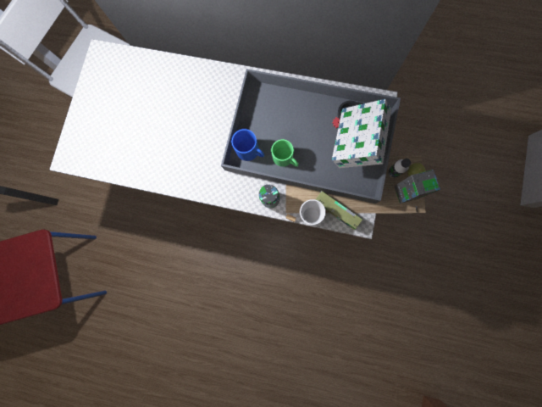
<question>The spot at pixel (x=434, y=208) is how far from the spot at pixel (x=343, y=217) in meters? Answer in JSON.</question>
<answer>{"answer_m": 1.23}</answer>
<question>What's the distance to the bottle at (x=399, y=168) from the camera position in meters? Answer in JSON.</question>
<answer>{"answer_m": 1.14}</answer>
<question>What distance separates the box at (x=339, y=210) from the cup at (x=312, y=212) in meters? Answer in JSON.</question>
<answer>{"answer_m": 0.10}</answer>
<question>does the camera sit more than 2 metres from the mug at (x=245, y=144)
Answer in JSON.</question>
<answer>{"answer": false}</answer>
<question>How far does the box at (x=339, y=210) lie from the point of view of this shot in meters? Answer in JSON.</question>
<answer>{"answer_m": 1.20}</answer>
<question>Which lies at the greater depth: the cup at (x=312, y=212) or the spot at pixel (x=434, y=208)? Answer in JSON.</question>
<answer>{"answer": "spot at pixel (x=434, y=208)"}</answer>
